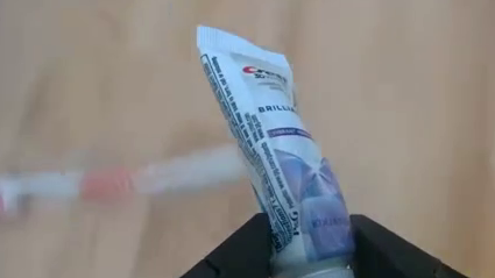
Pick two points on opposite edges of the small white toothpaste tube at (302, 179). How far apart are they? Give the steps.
True span ≈ 2.1 cm
Edge pixels: (257, 194), (331, 170)
Span in pixels = √((331 - 257)² + (194 - 170)²) = 78 px
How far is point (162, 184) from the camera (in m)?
0.22
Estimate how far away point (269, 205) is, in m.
0.10
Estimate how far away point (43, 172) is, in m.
0.22
